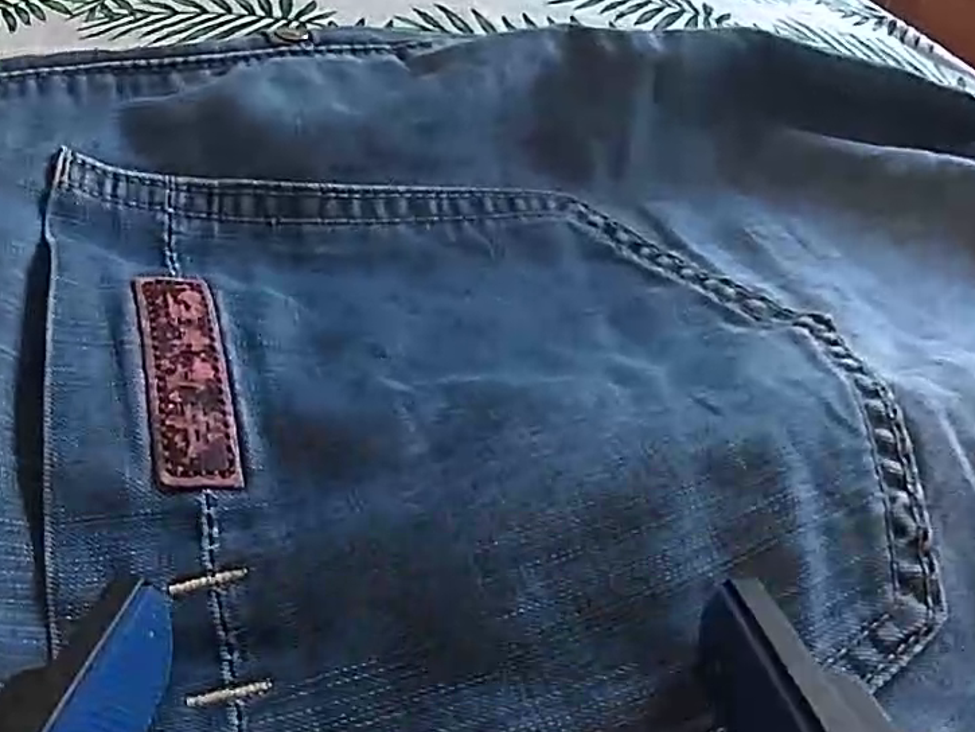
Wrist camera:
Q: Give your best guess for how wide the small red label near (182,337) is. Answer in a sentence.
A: The real width of the small red label near (182,337) is roughly 1.4 centimeters.
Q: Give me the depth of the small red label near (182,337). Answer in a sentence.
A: The distance from the camera to the small red label near (182,337) is 13.7 centimeters.
